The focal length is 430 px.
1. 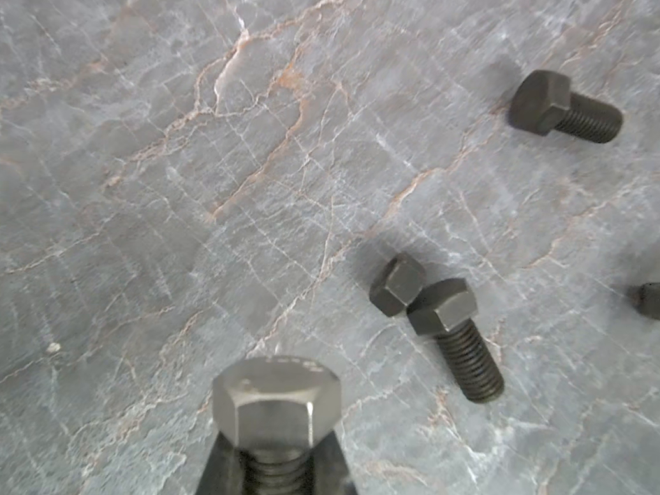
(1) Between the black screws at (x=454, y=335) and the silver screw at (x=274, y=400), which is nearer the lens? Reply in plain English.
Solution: Between the silver screw at (x=274, y=400) and the black screws at (x=454, y=335), the one more in the foreground is the silver screw.
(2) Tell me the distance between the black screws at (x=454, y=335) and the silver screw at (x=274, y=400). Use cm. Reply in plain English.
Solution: A straight line from the black screws at (x=454, y=335) to the silver screw at (x=274, y=400) would be 10.2 cm long.
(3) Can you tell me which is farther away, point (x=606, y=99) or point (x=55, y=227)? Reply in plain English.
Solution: Of the pair point (x=606, y=99) and point (x=55, y=227), the one farther out is point (x=606, y=99).
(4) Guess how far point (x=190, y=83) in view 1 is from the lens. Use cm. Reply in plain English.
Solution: The camera sees point (x=190, y=83) in view 1 at a depth of 18.1 cm.
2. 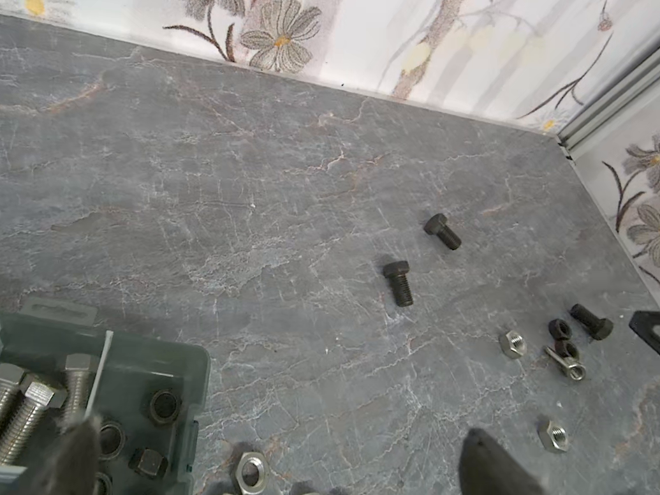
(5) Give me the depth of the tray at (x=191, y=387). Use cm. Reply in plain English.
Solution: The depth at the tray at (x=191, y=387) is 29.2 cm.
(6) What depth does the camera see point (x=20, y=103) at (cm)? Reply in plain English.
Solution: Seen from the camera, point (x=20, y=103) lies at a depth of 34.9 cm.
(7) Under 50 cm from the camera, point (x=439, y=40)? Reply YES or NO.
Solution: NO.
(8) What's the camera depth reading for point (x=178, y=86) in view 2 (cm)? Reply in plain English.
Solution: From the lens, point (x=178, y=86) in view 2 is about 44.7 cm away.
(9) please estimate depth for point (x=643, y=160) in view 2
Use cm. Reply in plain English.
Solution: From where the picture was taken, point (x=643, y=160) in view 2 is about 76.6 cm away.
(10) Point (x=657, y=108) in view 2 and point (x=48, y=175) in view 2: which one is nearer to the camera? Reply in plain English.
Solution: In the depth comparison of point (x=657, y=108) in view 2 and point (x=48, y=175) in view 2, the closer one is point (x=48, y=175) in view 2.
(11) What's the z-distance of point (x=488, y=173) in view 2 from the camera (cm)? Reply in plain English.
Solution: In camera coordinates, point (x=488, y=173) in view 2 has a depth of 64.2 cm.
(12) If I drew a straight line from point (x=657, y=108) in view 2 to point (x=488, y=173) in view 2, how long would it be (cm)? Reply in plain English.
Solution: The vector from point (x=657, y=108) in view 2 to point (x=488, y=173) in view 2 has a length of 34.0 cm.
